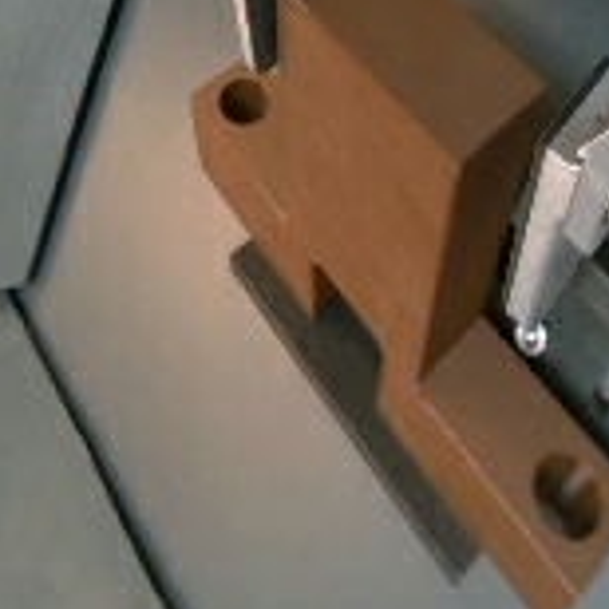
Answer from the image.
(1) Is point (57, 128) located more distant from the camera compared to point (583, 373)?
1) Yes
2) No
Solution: 1)
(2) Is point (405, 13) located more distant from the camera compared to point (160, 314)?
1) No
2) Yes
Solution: 1)
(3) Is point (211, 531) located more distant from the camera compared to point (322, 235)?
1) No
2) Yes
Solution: 2)
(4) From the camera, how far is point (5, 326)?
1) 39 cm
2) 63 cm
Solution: 1)
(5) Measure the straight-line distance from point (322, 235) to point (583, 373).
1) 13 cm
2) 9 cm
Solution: 2)
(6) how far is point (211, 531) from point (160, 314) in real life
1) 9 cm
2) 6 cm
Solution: 1)
